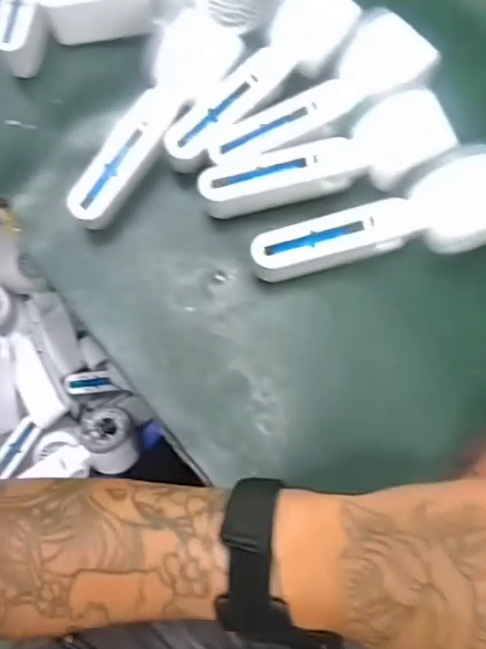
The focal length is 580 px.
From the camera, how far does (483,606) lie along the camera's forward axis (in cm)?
24.4

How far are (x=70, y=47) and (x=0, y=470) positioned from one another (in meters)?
0.424

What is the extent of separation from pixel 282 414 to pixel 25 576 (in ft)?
0.575

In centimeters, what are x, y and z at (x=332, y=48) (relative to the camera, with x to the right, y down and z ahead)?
(6.1, -18.9, 38.7)

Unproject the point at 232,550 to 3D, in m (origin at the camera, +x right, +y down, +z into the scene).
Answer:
(-0.006, 0.103, 0.278)

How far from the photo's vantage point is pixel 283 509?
0.291 meters

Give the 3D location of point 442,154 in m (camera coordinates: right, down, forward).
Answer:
(0.127, -0.110, 0.374)

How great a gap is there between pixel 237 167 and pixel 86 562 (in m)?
0.246

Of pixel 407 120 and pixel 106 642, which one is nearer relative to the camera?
pixel 407 120

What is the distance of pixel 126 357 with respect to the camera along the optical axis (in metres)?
0.382

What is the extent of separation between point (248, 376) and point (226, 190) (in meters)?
0.123

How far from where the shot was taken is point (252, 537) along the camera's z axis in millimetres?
277

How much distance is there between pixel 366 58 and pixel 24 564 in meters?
0.368

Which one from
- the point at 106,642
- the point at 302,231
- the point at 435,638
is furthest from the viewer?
the point at 106,642

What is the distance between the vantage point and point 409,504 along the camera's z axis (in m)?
0.282

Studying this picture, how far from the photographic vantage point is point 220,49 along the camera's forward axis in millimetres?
383

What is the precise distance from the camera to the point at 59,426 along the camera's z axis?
632mm

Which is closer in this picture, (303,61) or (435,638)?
(435,638)

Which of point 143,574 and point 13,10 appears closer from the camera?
point 143,574

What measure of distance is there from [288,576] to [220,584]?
0.105 feet

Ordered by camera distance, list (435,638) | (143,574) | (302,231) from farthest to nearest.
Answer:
(302,231) → (143,574) → (435,638)

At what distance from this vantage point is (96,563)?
286mm

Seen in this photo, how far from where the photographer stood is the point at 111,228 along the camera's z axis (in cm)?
40.3
